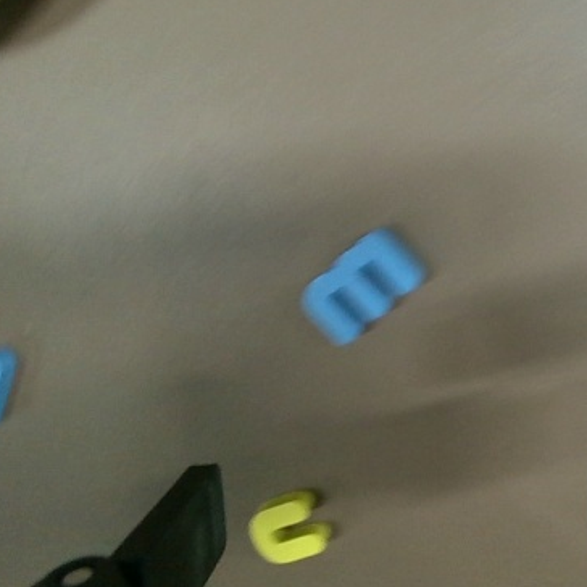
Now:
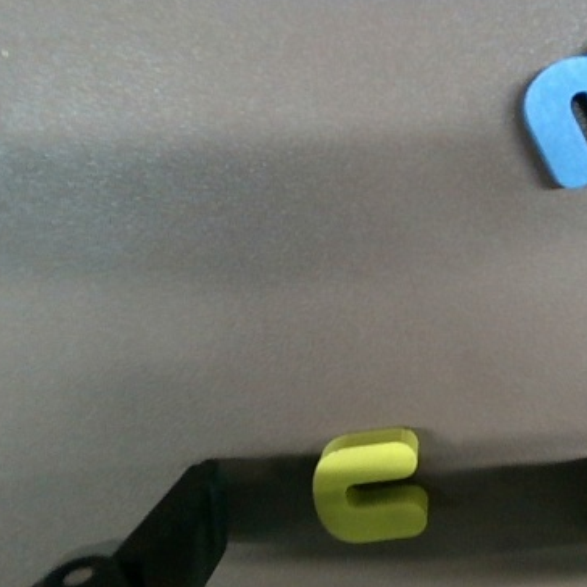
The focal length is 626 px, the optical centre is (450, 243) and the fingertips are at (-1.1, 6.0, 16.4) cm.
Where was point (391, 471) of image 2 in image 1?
[293, 519]
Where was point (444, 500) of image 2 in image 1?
[336, 528]
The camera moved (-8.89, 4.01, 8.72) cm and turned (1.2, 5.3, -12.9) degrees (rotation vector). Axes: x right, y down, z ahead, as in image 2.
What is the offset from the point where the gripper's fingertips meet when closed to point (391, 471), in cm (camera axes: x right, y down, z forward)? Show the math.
Match in image 1: (293, 519)
Lens distortion: small
Without the rotation = (293, 519) rotated by (-1.2, -5.3, 12.9) degrees = (166, 493)
Parallax in x = 166 - 391 = -225 px
Pixels from centre = 166 - 450 = -284 px
Depth = (focal length * move right - pixels from centre * move ahead) / parallax = (626 * (-8.89) - (-284) * 8.72) / (-225) = (-5565.14 - (-2476.48)) / (-225) = -3088.66 / (-225) = 13.7 cm
Right of the camera = (x - centre x) * depth / focal length = (391 - 450) * 13.7 / 626 = -1.3 cm
Down from the camera = (y - centre y) * depth / focal length = (471 - 243) * 13.7 / 626 = 5.0 cm
Offset = (right, down, depth) - fingertips = (-1.3, 5.0, 13.7) - (-1.1, 6.0, 16.4) = (-0.2, -1.0, -2.7) cm
Between the fingers? maybe
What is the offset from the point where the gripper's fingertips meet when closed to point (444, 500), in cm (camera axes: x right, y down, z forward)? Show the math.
Match in image 1: (336, 528)
Lens distortion: small
Without the rotation = (336, 528) rotated by (-1.2, -5.3, 12.9) degrees = (209, 511)
Parallax in x = 209 - 444 = -235 px
Pixels from centre = 209 - 450 = -241 px
Depth = (focal length * move right - pixels from centre * move ahead) / parallax = (626 * (-8.89) - (-241) * 8.72) / (-235) = (-5565.14 - (-2101.52)) / (-235) = -3463.62 / (-235) = 14.7 cm
Right of the camera = (x - centre x) * depth / focal length = (444 - 450) * 14.7 / 626 = -0.1 cm
Down from the camera = (y - centre y) * depth / focal length = (500 - 243) * 14.7 / 626 = 6.0 cm
Offset = (right, down, depth) - fingertips = (-0.1, 6.0, 14.7) - (-1.1, 6.0, 16.4) = (1.0, 0.0, -1.7) cm
Between the fingers? yes
